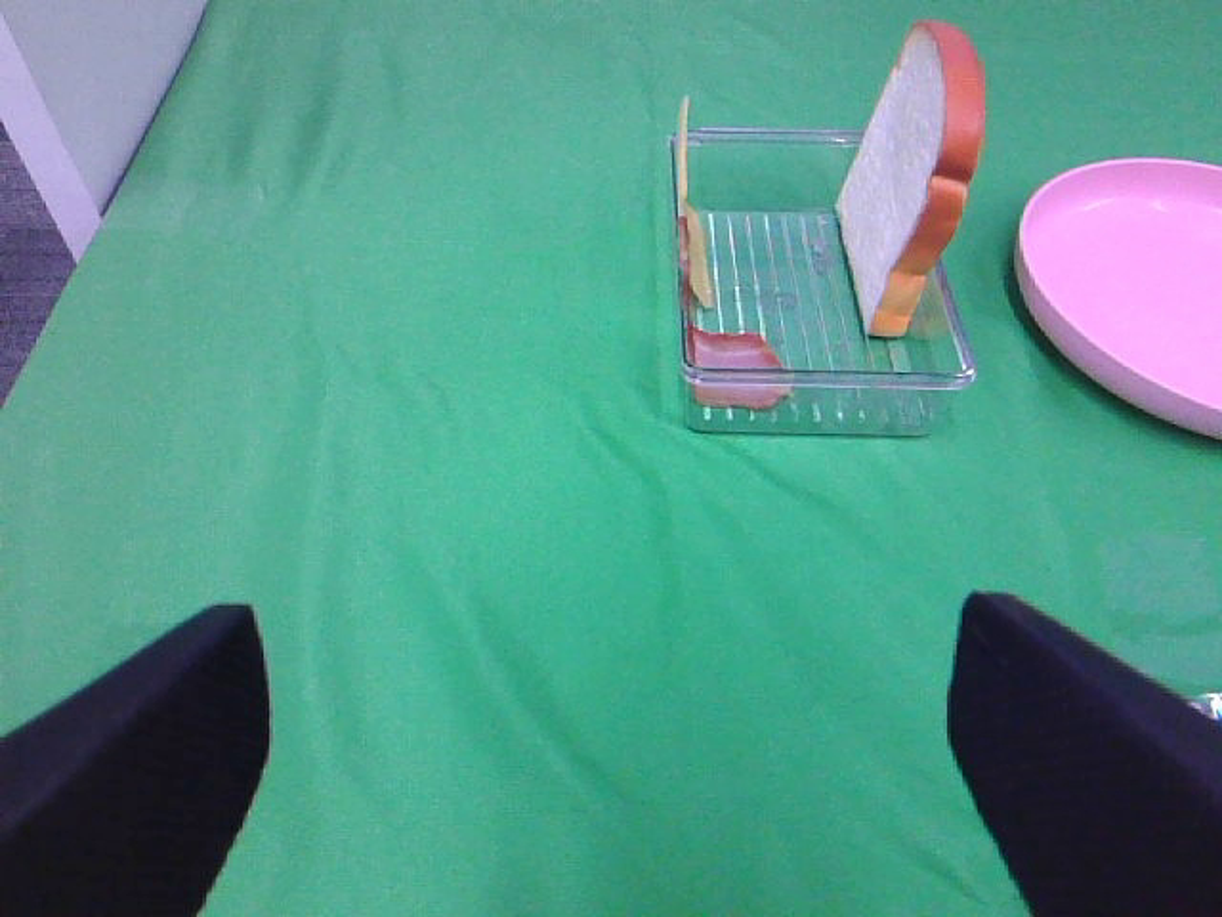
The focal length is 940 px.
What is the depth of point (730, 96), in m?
0.65
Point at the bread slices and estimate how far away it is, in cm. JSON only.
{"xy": [898, 182], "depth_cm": 47.3}
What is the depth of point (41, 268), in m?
1.49
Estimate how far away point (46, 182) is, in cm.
55.4
